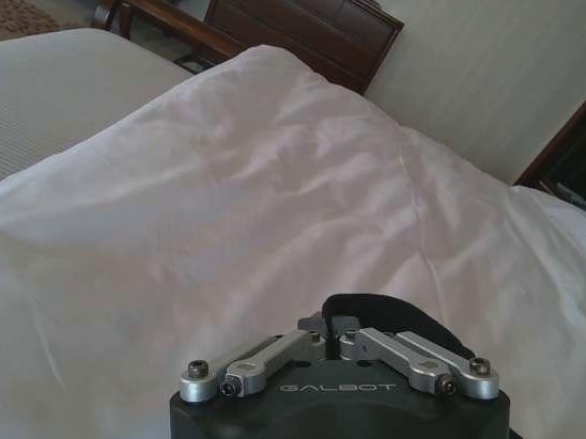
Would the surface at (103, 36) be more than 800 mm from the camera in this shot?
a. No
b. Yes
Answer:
b
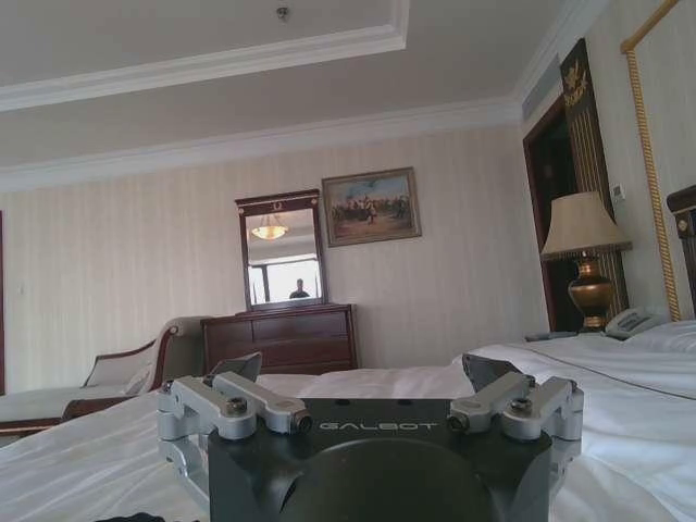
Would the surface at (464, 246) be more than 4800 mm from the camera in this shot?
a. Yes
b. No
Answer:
b
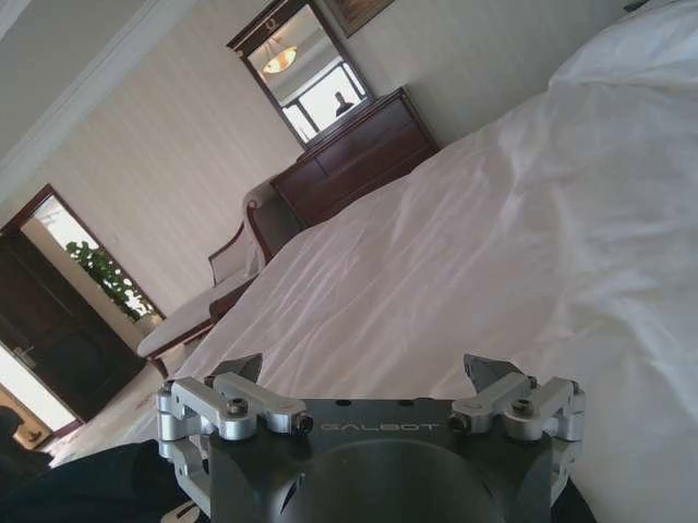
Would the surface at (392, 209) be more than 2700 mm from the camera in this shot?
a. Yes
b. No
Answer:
b
